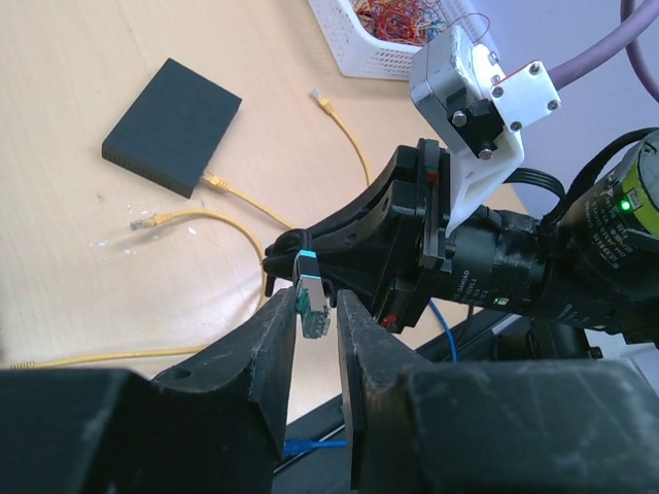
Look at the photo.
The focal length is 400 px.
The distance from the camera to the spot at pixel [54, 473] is 30 mm.
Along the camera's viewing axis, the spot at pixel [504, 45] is 758 mm out.
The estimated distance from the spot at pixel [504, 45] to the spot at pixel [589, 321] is 717 mm.
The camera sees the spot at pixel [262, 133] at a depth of 542 mm.
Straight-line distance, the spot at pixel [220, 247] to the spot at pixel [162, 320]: 101 mm.
